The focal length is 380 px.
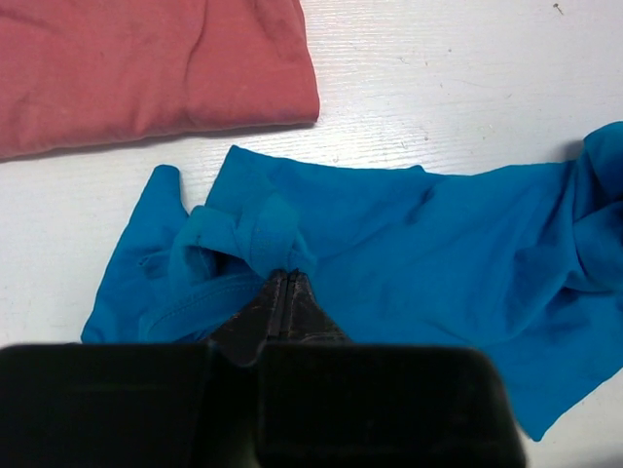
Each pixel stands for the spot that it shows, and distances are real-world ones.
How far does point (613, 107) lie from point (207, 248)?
1.034 feet

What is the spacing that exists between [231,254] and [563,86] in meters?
0.28

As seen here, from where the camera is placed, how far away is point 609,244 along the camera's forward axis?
0.23 m

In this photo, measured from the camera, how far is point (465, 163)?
27.9 centimetres

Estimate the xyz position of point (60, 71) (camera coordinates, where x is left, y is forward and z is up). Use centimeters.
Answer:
(15.0, 23.2, 10.2)

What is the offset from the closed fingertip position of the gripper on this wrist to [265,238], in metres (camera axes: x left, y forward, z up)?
(0.012, 0.020, 0.016)

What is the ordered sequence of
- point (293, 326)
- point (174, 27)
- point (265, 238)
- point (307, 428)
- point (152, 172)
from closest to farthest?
point (307, 428), point (293, 326), point (265, 238), point (174, 27), point (152, 172)

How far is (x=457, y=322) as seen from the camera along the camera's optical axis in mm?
250

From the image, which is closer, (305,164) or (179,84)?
(179,84)

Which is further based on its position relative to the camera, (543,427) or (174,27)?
(543,427)

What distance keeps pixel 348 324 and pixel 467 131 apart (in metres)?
0.17

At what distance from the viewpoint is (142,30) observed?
22.8 centimetres

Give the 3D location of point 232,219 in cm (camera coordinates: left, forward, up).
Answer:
(3.4, 18.3, 0.8)

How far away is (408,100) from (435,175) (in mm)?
58

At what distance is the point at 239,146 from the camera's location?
0.833 feet

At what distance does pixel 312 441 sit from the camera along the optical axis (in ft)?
0.10

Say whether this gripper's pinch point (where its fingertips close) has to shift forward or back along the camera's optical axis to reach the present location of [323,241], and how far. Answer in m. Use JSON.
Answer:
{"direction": "forward", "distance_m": 0.107}

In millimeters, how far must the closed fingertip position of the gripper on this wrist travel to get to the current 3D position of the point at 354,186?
130

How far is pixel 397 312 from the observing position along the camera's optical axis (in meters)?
0.25

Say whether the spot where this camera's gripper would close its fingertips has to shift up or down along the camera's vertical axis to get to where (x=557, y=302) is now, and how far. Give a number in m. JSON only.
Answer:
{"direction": "down", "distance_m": 0.029}

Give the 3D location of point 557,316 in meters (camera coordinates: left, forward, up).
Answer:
(-0.177, 0.265, -0.055)

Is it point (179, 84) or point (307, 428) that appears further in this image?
point (179, 84)

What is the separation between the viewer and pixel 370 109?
27.5 cm

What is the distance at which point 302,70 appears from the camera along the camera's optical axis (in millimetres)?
248

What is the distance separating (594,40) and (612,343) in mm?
222

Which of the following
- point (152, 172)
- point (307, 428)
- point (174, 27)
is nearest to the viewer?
point (307, 428)

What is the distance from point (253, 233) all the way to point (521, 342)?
8.33 inches
